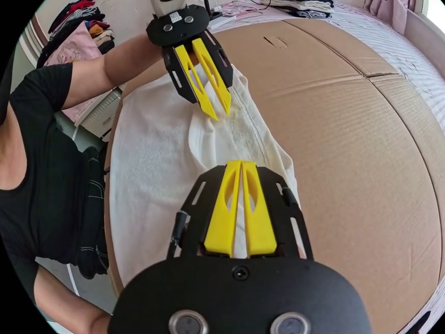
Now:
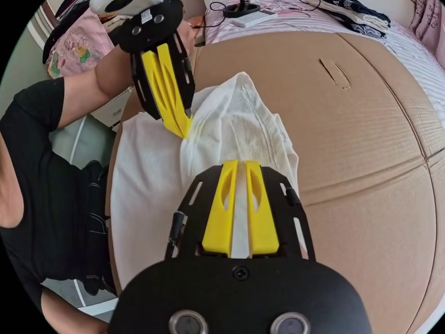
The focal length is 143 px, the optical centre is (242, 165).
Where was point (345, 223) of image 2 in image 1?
[293, 109]
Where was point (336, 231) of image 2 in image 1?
[286, 113]
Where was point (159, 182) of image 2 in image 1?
[155, 117]
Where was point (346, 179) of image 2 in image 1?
[286, 87]
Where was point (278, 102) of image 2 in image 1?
[234, 62]
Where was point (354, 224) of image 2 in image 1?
[301, 109]
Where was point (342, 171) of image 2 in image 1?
[282, 84]
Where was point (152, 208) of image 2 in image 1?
[148, 134]
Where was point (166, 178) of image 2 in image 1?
[160, 112]
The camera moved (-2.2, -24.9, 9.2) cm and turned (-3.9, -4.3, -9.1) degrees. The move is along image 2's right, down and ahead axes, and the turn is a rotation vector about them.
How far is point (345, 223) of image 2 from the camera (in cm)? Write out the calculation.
Match in image 1: (293, 109)
Lens distortion: too large to triangulate
Depth by eye: about 21.9 cm
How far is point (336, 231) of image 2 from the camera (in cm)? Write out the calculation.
Match in image 1: (286, 113)
Lens distortion: too large to triangulate
Depth by eye: about 21.9 cm
